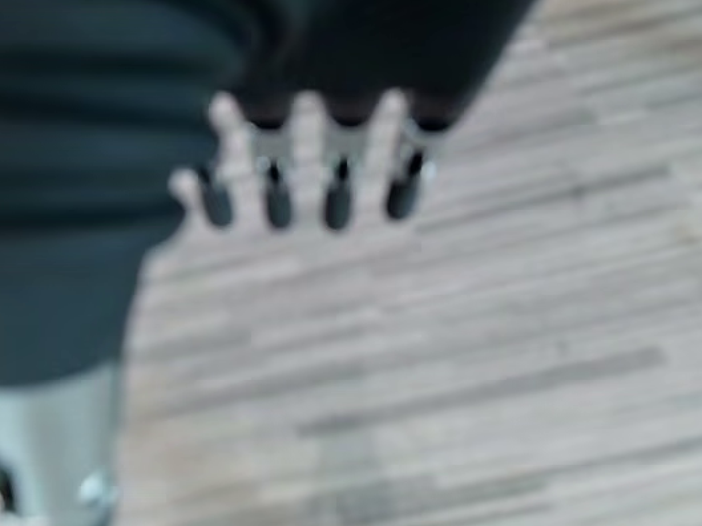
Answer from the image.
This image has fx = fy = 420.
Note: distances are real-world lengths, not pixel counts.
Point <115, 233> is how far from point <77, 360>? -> About 0.05 meters.
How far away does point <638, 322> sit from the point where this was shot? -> About 0.69 meters.
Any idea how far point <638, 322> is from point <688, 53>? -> 0.62 meters
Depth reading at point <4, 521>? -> 0.10 meters, roughly.
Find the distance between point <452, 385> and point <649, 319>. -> It's about 0.32 meters.
